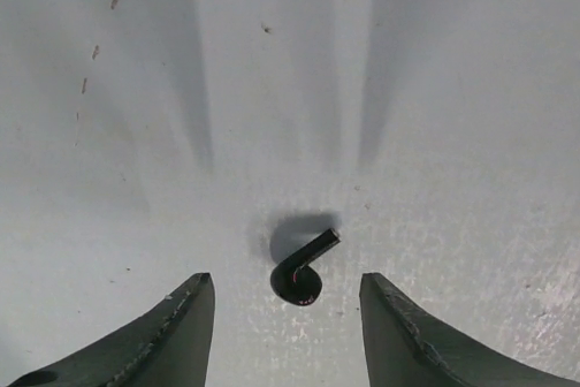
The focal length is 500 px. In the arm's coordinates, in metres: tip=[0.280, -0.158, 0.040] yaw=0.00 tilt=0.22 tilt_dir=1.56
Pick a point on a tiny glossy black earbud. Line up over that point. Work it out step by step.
Tiny glossy black earbud: pixel (303, 272)
Where the gripper would land: (286, 226)
Gap right in the image ≈ 0.006 m
Gap up in the image ≈ -0.020 m
Image right, in the arm's axes = (cos(yaw), sin(yaw)) = (cos(0.00), sin(0.00)) = (1.000, 0.000)
Image up, in the arm's axes = (-sin(yaw), cos(yaw)) = (0.000, 1.000)
Move = gap right * image right + gap up * image up = 0.006 * (1.000, 0.000) + (-0.020) * (0.000, 1.000) = (0.006, -0.020) m
New position = tip + move = (0.280, -0.158) + (0.006, -0.020) = (0.286, -0.178) m
Distance to move = sqrt(0.006^2 + (-0.020)^2) = 0.021 m
Lined up before the move (within 0.02 m)? 0.021 >= 0.02, so no
